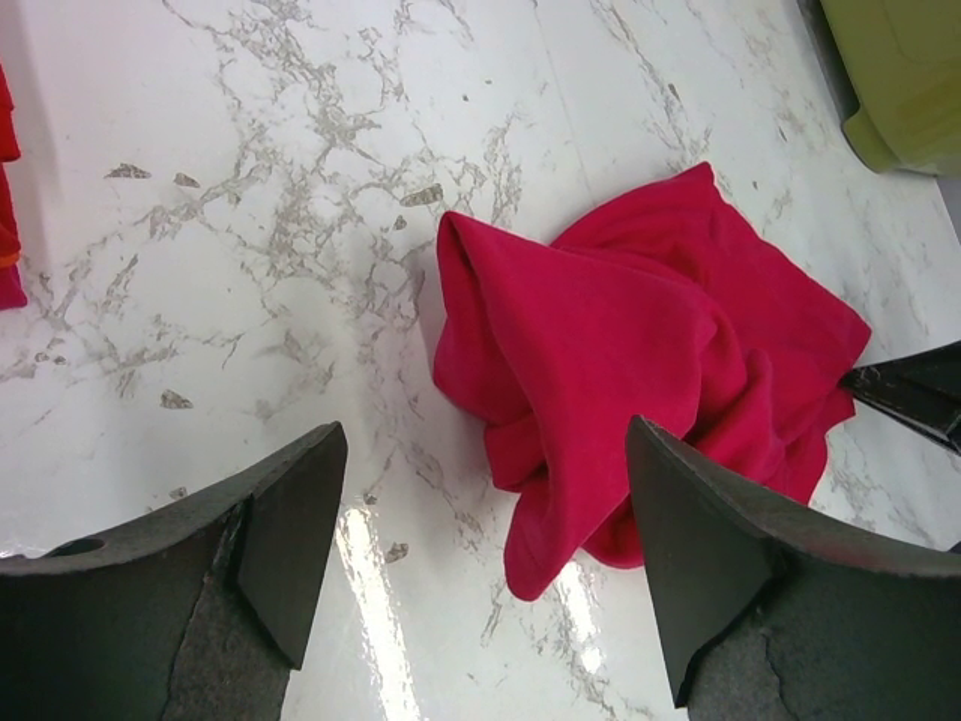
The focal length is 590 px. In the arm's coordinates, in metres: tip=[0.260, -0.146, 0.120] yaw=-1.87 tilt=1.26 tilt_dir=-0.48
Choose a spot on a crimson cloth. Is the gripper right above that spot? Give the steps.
Crimson cloth: at (11, 293)
Going straight down, the gripper lands at: (355, 485)
Gap right in the image ~ -0.124 m
Gap up in the image ~ 0.053 m
Image right, in the arm's axes = (cos(yaw), sin(yaw)) = (cos(-1.87), sin(-1.87)) = (-0.295, -0.956)
Image up, in the arm's axes = (-sin(yaw), cos(yaw)) = (0.956, -0.295)
Move = gap right * image right + gap up * image up = -0.124 * (-0.295, -0.956) + 0.053 * (0.956, -0.295) = (0.087, 0.103) m
Goal = tip + move = (0.260, -0.146) + (0.087, 0.103) = (0.347, -0.043) m
Length of the move = sqrt(0.087**2 + 0.103**2) = 0.135 m
Lined up (within 0.02 m)? 0.135 >= 0.02, so no
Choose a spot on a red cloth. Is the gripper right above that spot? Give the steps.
Red cloth: at (658, 311)
Going straight down, the gripper lands at: (355, 485)
Gap right in the image ~ 0.097 m
Gap up in the image ~ 0.068 m
Image right, in the arm's axes = (cos(yaw), sin(yaw)) = (cos(-1.87), sin(-1.87)) = (-0.295, -0.956)
Image up, in the arm's axes = (-sin(yaw), cos(yaw)) = (0.956, -0.295)
Move = gap right * image right + gap up * image up = 0.097 * (-0.295, -0.956) + 0.068 * (0.956, -0.295) = (0.036, -0.113) m
Goal = tip + move = (0.260, -0.146) + (0.036, -0.113) = (0.296, -0.259) m
Length of the move = sqrt(0.036**2 + (-0.113)**2) = 0.119 m
Lined up (within 0.02 m)? 0.119 >= 0.02, so no
